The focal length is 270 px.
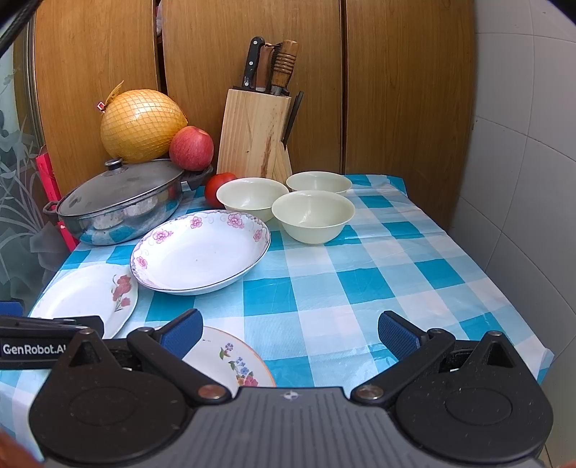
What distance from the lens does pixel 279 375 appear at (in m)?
0.21

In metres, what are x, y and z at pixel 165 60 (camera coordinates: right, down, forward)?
(-0.254, -0.386, 0.401)

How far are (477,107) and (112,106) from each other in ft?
2.75

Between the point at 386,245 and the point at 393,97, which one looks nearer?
the point at 386,245

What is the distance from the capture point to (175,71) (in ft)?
1.38

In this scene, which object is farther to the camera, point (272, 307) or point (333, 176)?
point (333, 176)

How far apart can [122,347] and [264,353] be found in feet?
0.56

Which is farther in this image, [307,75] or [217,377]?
[307,75]

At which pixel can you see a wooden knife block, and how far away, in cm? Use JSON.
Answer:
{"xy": [256, 133], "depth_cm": 45.0}

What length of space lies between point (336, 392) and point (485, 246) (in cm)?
73.9

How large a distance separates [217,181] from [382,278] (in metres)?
0.32

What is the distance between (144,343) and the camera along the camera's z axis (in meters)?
0.07

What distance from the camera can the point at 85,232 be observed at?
1.099 ft

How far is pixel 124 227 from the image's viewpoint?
0.36 metres

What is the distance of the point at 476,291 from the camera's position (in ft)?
0.92

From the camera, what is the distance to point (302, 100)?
502 mm

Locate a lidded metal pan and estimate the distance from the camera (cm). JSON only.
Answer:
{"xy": [119, 202], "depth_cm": 32.9}

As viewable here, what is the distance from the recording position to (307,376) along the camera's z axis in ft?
0.68

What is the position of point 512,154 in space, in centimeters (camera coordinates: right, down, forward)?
(51.9, -22.3, 43.8)
